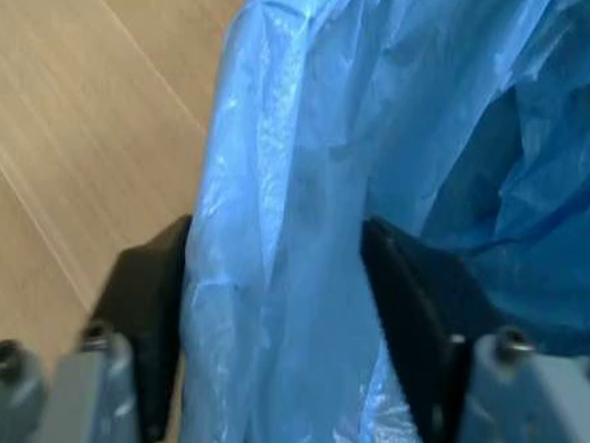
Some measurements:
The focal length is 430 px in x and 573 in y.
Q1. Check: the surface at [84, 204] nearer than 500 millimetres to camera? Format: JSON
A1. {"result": true}

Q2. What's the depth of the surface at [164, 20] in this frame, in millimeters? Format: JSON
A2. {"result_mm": 363}

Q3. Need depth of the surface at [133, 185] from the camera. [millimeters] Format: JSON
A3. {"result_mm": 320}

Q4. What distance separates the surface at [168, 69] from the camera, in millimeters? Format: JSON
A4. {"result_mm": 350}

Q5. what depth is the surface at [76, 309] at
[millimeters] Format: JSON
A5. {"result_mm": 291}

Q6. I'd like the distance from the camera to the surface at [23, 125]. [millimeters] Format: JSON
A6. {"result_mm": 321}

